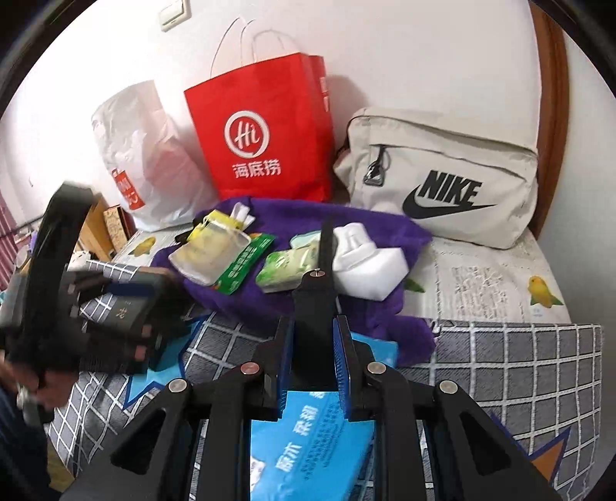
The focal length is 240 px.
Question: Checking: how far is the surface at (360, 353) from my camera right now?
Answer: About 91 mm.

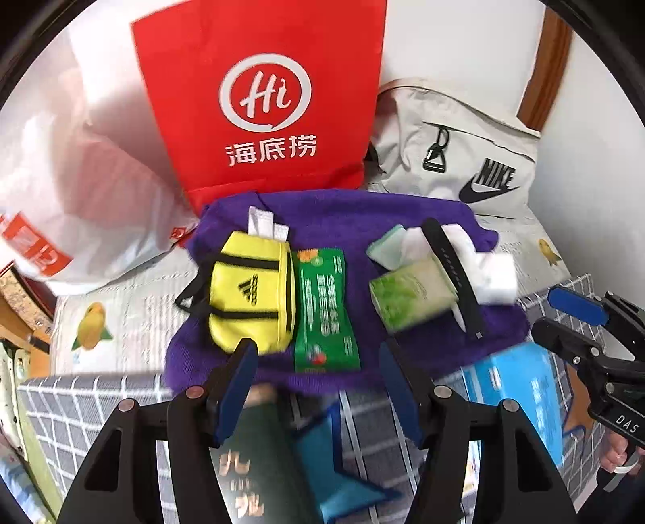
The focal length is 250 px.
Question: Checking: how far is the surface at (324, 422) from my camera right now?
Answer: About 188 mm.

